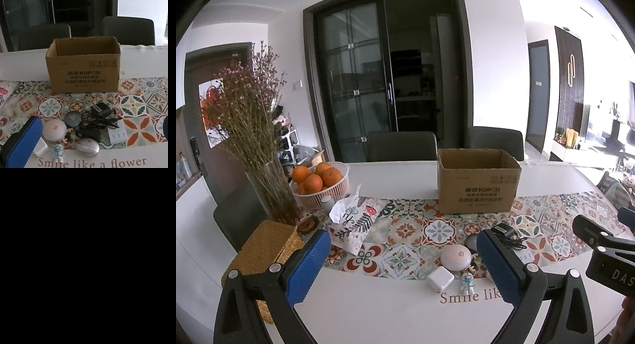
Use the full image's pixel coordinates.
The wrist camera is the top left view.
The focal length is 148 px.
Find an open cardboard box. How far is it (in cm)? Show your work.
Position in the image: (83, 68)
Endpoints: (47, 66), (120, 63)
Apparent size = √((120 - 47)² + (66 - 63)²) = 73 px
True size ≈ 22.4 cm
Distance from the camera = focal length · true size / apparent size = 148 · 22.4 / 73 = 45.4 cm
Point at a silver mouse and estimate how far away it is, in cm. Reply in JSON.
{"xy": [87, 147], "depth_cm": 32.3}
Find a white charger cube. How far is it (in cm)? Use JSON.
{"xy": [40, 148], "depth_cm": 31.5}
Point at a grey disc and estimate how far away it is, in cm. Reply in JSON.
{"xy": [73, 119], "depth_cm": 39.5}
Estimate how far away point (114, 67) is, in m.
0.440
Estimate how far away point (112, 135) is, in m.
0.363
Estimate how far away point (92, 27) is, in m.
1.804
